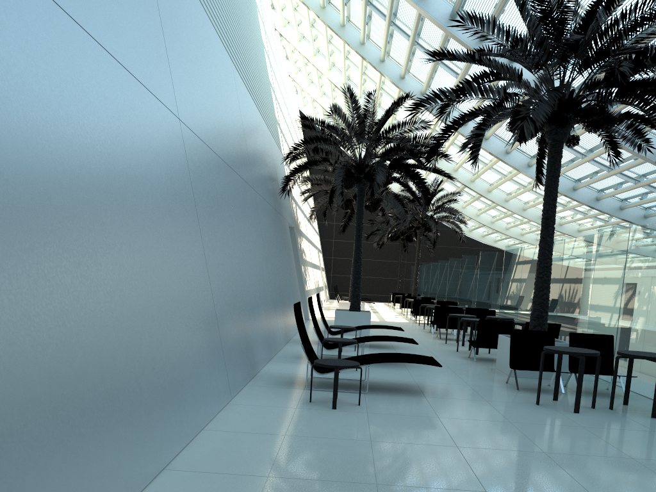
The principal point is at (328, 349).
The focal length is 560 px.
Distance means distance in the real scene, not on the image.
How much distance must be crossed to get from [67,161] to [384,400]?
476 centimetres

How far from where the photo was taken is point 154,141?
17.3 feet

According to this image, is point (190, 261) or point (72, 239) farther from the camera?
point (190, 261)

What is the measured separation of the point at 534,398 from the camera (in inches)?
310

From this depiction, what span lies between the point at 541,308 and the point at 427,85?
12975 millimetres

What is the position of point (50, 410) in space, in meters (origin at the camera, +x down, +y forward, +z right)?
(0.31, 2.87, -1.43)

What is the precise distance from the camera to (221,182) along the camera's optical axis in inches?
321

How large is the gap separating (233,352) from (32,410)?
4.50 metres

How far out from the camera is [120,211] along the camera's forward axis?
166 inches

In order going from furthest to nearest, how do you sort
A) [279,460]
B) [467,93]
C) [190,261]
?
[467,93], [190,261], [279,460]

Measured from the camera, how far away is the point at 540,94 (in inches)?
326

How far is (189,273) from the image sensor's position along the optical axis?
577 cm

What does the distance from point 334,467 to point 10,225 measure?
2.86 m

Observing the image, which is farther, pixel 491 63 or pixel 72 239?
pixel 491 63

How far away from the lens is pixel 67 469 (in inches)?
116

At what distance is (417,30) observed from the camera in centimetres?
1667

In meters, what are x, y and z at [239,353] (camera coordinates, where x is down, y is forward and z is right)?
(0.05, 7.53, -1.20)

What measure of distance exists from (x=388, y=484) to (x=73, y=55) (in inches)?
148

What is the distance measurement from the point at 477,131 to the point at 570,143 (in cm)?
247

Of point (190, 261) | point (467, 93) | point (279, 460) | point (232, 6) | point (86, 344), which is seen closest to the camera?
point (86, 344)

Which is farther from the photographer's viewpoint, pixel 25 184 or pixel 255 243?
pixel 255 243

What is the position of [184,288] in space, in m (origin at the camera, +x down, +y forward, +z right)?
(-0.60, 5.51, -1.42)

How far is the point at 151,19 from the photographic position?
5853 mm
